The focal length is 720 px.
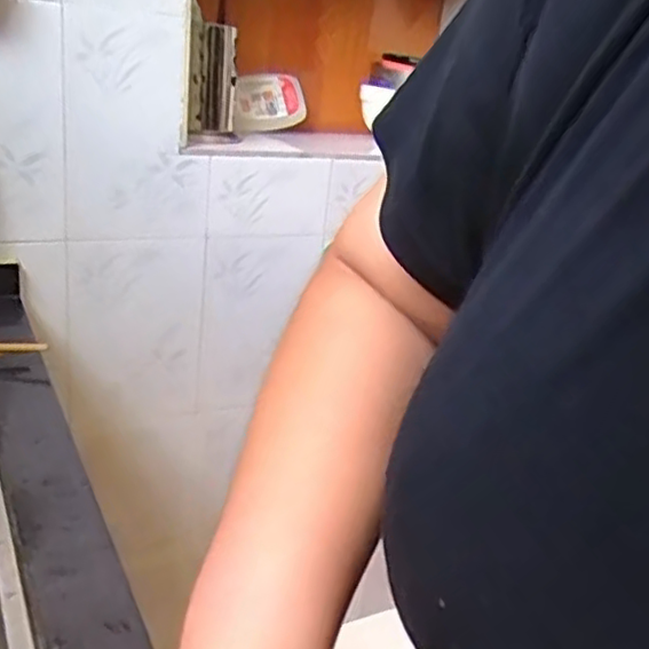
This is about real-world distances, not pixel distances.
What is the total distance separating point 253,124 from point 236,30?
150 mm

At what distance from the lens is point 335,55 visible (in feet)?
4.369

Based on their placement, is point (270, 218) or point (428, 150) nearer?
point (428, 150)

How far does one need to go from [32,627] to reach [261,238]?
2.507 ft

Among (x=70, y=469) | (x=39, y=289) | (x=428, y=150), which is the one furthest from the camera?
(x=39, y=289)

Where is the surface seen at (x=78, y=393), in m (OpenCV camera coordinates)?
(-0.359, 0.100, 1.056)

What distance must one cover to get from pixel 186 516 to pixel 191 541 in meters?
0.053

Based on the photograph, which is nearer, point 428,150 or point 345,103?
point 428,150

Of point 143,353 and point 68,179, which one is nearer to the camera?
point 68,179

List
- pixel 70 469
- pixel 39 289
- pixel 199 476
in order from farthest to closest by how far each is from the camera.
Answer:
pixel 199 476, pixel 39 289, pixel 70 469

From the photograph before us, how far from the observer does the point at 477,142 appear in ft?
0.820

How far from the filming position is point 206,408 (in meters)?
1.213

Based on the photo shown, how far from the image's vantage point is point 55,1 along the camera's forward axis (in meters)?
0.871

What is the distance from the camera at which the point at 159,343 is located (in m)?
1.104

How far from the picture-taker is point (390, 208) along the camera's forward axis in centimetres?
31.1

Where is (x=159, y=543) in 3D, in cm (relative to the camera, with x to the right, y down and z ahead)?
(-28.4, 37.6, 124.4)

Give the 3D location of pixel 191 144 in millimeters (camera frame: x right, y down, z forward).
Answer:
(-190, -258, 1039)

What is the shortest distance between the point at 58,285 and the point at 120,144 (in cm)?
22.1

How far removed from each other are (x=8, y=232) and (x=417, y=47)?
842 millimetres

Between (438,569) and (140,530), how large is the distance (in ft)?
3.495

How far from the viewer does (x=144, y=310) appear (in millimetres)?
1083

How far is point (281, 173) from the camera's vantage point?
1.125 metres

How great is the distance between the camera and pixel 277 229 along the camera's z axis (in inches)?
45.46
